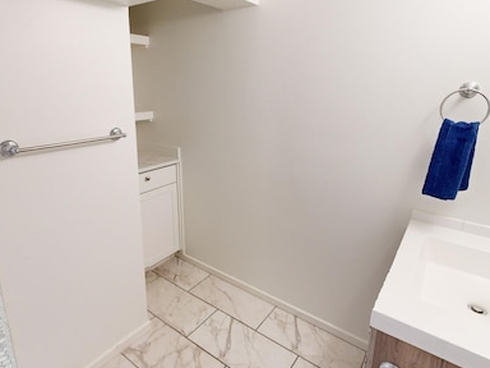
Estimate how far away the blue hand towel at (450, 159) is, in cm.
118.8
